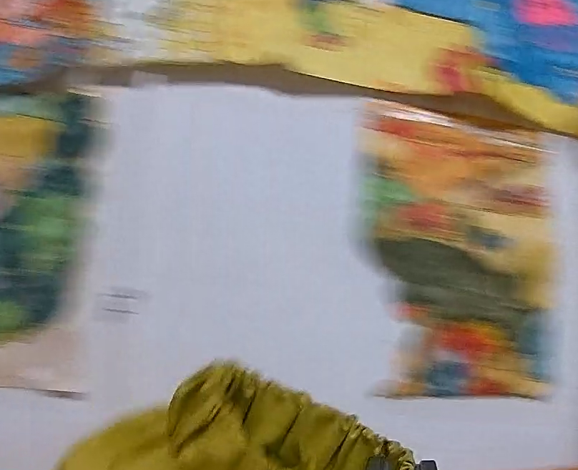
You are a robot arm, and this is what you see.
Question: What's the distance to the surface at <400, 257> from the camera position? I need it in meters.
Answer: 0.597 m.

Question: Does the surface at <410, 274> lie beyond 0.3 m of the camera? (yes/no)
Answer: Yes.

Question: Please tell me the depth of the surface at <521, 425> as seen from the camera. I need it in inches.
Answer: 22.3 in.

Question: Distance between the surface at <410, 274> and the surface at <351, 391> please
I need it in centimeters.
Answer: 14.8 cm.

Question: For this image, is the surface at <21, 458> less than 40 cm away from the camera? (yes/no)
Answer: No.

